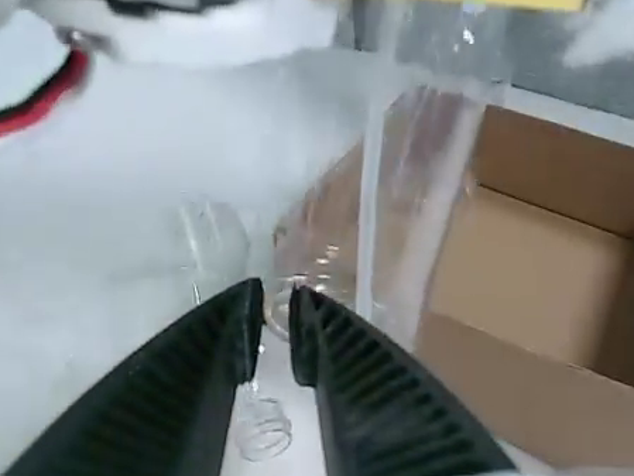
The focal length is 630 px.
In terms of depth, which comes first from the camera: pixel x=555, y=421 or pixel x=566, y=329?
pixel x=555, y=421
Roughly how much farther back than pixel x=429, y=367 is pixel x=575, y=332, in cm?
4.8 cm
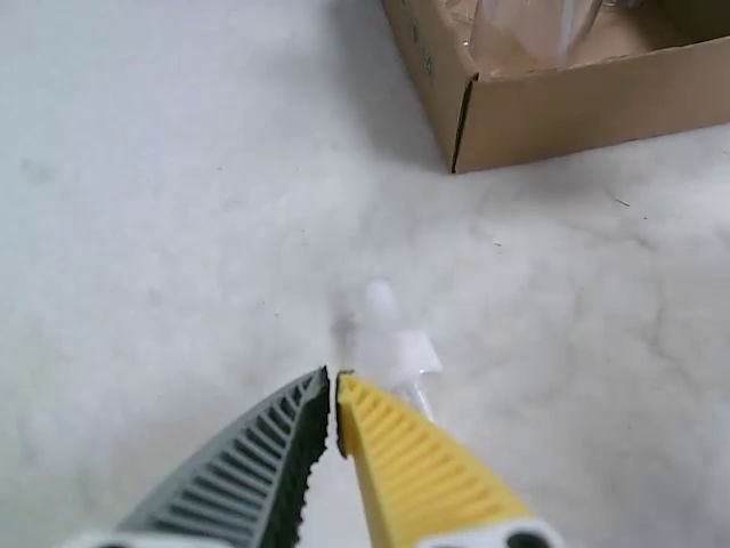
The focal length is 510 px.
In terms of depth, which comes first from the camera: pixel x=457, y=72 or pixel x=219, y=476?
pixel x=219, y=476
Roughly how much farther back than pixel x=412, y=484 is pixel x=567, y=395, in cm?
8.7 cm
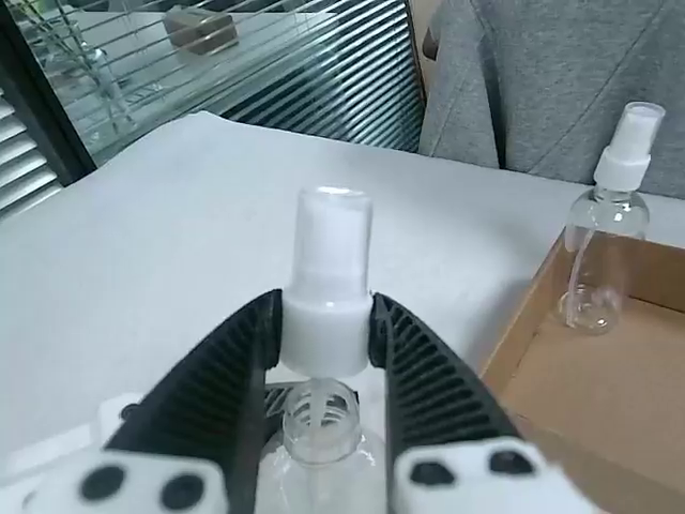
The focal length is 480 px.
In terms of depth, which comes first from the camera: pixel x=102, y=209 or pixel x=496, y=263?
pixel x=496, y=263
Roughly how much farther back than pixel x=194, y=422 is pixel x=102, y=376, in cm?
29.9 cm
